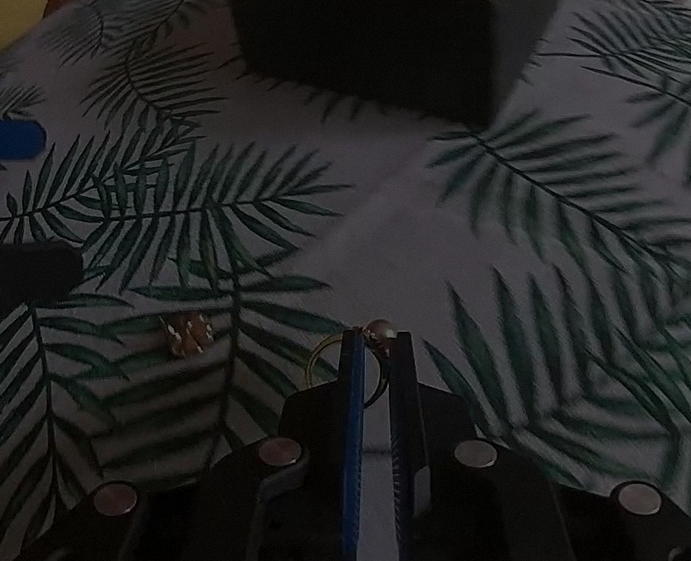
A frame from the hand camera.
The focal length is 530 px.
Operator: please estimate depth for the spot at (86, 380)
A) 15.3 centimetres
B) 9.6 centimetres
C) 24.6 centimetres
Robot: A)
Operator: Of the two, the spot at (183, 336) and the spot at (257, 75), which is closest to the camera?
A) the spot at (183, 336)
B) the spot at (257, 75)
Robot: A)
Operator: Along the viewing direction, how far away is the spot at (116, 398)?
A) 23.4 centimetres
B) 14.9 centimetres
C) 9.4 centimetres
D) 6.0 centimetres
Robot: B)
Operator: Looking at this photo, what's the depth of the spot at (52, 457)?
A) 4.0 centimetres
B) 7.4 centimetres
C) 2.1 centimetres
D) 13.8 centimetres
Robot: D)
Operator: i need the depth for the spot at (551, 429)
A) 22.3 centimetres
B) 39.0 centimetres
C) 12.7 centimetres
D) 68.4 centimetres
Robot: C)
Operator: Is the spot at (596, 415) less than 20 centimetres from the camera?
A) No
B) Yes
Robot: B)
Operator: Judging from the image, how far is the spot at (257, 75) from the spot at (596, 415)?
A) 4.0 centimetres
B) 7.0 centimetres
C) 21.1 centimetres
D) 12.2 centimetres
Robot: C)
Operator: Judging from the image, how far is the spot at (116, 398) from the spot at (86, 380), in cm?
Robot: 1.4 centimetres
